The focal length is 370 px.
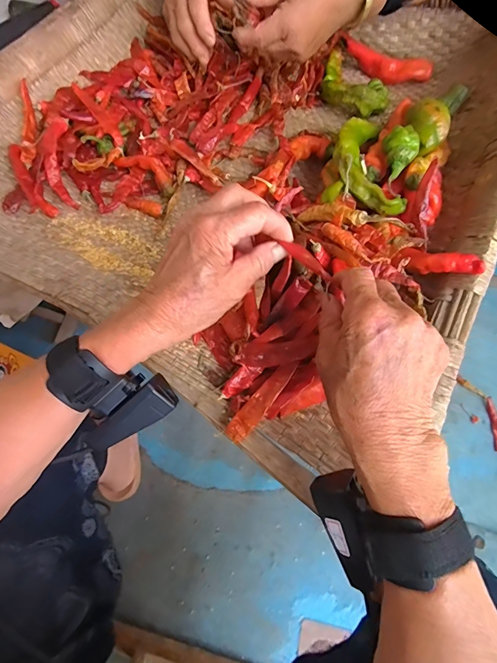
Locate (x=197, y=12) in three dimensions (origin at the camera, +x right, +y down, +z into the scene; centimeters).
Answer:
(-5.6, -35.2, 40.7)

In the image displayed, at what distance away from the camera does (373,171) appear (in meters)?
0.389

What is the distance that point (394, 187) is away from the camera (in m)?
0.397

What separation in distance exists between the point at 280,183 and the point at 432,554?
1.181 ft

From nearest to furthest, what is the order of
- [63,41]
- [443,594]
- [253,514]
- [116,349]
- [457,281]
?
[443,594] < [116,349] < [457,281] < [63,41] < [253,514]

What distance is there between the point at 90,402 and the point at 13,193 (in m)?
0.327

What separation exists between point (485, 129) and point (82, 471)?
1.804ft

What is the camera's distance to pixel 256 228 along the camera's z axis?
25.4cm

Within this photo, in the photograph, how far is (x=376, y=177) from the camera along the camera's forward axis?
0.391 meters

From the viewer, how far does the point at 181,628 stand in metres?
0.608

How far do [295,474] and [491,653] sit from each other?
0.161m

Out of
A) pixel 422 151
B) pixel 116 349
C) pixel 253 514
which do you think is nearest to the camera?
pixel 116 349

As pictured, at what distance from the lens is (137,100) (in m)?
0.503

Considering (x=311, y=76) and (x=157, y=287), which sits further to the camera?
(x=311, y=76)

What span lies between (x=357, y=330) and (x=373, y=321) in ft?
0.033

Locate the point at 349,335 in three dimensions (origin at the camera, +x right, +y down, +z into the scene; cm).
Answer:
(6.1, 0.2, 22.5)

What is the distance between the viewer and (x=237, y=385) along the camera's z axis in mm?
331

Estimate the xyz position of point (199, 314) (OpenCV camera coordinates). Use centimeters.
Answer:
(-3.4, -1.2, 25.2)

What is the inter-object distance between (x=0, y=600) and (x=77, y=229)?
36.7cm

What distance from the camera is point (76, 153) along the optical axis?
456mm

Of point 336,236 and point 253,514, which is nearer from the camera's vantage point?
point 336,236

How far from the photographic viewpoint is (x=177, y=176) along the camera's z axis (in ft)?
1.483

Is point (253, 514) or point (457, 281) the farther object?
point (253, 514)
